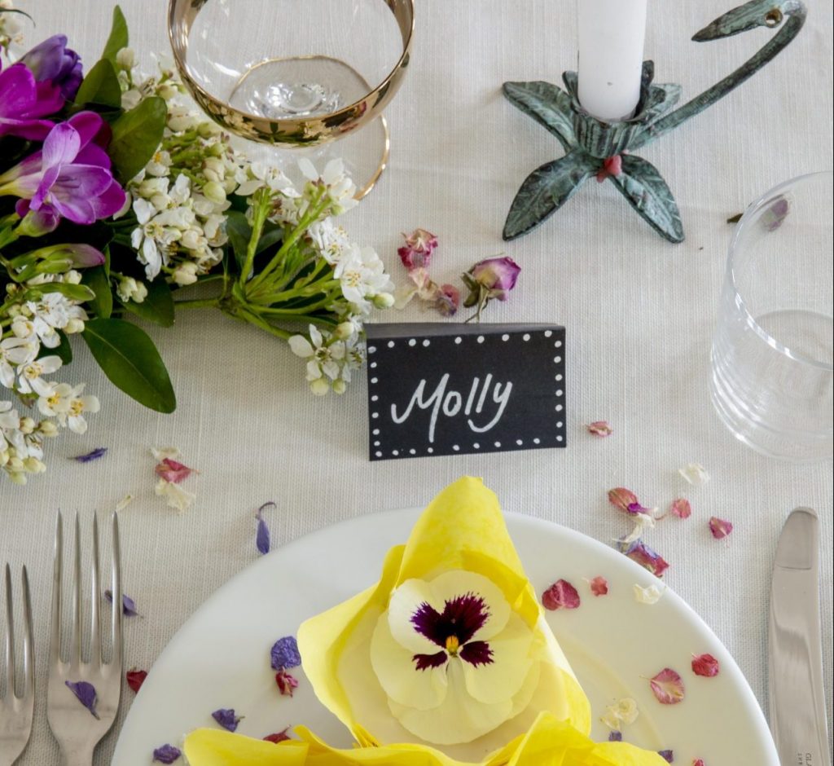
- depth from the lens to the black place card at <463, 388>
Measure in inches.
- Depth: 26.9 in.
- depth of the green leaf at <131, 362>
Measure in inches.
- Depth: 26.8 in.
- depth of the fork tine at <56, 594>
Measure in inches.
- Depth: 25.4 in.
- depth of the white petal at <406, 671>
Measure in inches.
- Depth: 23.0 in.
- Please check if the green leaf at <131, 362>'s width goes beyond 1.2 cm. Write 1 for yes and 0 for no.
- 1
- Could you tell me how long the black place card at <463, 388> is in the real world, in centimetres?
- It's about 8.4 cm long.
